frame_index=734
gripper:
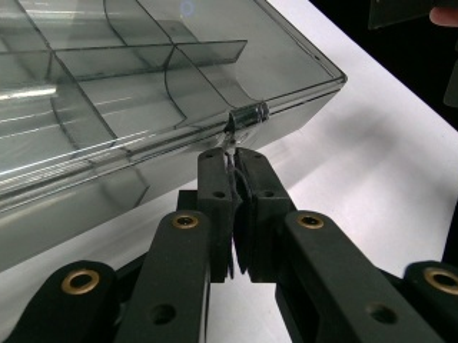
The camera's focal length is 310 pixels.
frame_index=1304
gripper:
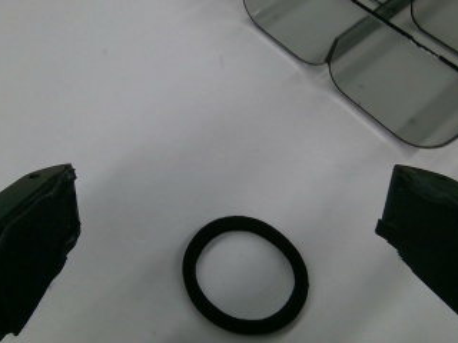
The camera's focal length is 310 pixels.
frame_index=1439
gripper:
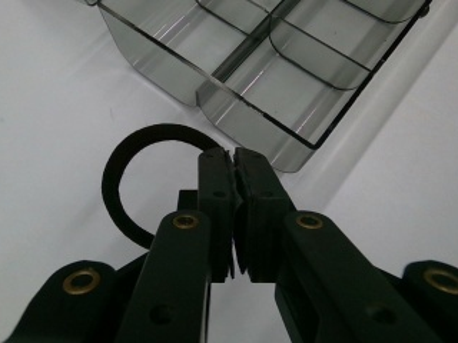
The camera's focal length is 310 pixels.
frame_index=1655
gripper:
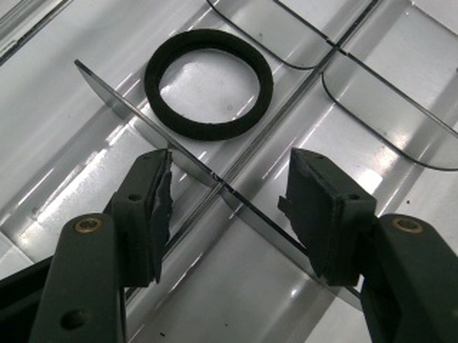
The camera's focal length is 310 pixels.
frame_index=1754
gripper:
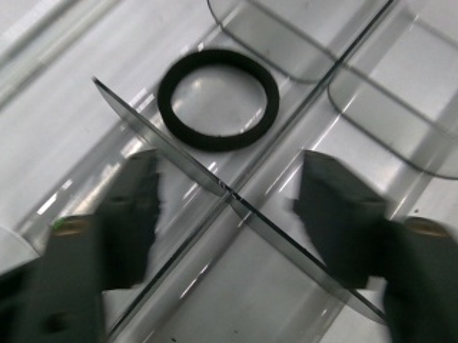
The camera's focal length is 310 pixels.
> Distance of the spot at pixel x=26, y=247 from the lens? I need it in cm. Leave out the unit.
10.9
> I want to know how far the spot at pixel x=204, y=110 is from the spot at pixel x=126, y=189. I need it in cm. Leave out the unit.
7.1
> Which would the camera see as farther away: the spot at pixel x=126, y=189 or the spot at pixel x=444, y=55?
spot at pixel x=444, y=55
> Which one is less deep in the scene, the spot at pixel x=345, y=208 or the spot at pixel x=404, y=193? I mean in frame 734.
spot at pixel x=345, y=208
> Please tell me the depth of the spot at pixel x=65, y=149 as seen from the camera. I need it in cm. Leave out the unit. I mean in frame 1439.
16.4
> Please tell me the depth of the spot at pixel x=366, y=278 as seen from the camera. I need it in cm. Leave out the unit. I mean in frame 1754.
6.2
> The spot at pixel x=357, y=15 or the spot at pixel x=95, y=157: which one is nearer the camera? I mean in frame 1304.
spot at pixel x=357, y=15
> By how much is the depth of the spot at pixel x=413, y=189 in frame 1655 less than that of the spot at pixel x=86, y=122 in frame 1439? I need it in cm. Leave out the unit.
4.7
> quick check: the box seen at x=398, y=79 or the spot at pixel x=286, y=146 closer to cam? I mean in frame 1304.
box seen at x=398, y=79
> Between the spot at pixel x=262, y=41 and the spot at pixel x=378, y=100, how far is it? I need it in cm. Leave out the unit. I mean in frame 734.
20.6
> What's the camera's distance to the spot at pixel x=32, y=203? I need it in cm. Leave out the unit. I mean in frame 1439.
15.4
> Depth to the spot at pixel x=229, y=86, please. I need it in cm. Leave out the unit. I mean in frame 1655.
12.1
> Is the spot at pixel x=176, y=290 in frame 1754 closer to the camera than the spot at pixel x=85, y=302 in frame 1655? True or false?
false
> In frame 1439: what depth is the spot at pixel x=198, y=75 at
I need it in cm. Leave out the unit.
13.1
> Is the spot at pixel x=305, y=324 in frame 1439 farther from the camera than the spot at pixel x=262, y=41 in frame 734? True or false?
false
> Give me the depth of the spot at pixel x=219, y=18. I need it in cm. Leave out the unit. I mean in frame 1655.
12.7
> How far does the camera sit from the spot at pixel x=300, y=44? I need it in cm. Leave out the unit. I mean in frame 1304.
16.2
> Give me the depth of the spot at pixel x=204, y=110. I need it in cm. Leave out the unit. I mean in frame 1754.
12.5
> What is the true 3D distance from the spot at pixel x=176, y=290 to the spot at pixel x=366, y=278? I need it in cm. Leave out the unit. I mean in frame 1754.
6.8
